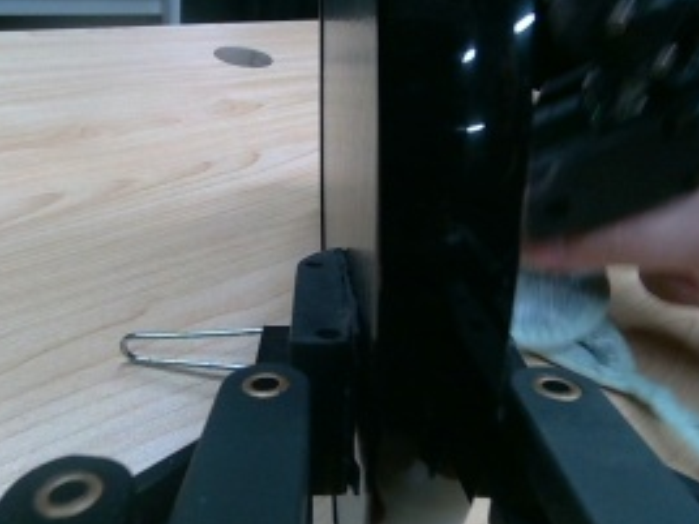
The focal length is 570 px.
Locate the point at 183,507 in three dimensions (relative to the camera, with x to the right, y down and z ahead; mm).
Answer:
(-16, 24, 54)

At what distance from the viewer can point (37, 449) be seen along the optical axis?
16.5 cm

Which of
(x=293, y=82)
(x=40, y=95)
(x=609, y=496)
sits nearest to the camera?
(x=609, y=496)

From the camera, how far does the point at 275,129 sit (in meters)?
0.375

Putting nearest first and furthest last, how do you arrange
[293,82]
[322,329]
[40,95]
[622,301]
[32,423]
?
[322,329] → [32,423] → [622,301] → [40,95] → [293,82]

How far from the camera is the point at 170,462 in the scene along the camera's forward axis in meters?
0.069

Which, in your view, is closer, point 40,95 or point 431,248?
point 431,248

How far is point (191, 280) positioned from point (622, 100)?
17.6 centimetres

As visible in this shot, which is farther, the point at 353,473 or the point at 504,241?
the point at 353,473

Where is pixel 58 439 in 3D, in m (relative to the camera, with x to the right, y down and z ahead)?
(-0.090, 0.055, 0.169)

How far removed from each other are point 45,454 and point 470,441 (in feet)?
0.476

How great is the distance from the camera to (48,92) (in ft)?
1.147

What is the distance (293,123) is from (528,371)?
333mm

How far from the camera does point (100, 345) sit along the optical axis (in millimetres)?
201

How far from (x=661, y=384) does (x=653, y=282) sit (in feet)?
0.150

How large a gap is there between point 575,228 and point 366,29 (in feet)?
0.516

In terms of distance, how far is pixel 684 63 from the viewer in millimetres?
180

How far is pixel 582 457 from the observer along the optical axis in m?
0.063

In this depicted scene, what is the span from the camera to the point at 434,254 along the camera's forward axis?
2.51 inches

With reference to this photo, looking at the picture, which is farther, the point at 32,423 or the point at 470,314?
the point at 32,423

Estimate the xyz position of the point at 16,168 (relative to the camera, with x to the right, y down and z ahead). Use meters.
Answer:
(-0.168, -0.048, 0.278)

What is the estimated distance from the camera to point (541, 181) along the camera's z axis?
19.5cm
